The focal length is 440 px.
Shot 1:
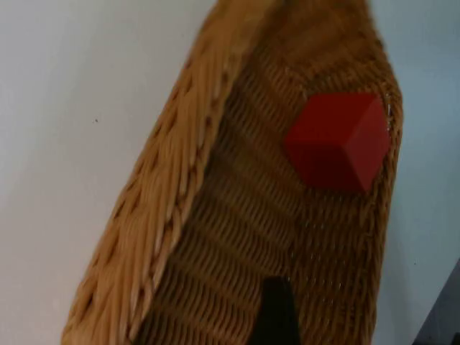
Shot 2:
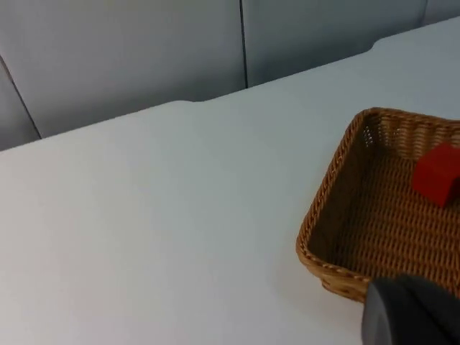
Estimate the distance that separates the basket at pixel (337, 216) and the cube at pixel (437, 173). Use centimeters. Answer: approx. 13.0 cm
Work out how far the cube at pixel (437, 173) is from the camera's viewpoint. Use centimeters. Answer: approx. 53.5 cm
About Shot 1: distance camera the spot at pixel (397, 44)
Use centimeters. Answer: approx. 51.5 cm
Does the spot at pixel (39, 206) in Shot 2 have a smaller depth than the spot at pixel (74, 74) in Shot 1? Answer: no
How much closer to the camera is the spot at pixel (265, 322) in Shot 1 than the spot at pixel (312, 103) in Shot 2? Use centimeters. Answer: 66.4 cm
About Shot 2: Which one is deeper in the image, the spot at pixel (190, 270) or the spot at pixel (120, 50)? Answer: the spot at pixel (120, 50)
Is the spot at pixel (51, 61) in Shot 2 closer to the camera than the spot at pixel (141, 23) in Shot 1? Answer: no
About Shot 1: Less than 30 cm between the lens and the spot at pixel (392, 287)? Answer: no
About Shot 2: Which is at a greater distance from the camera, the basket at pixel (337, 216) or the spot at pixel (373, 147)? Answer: the spot at pixel (373, 147)
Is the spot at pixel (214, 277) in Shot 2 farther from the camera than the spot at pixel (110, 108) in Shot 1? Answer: yes
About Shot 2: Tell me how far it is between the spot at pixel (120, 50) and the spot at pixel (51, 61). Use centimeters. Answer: approx. 11.1 cm
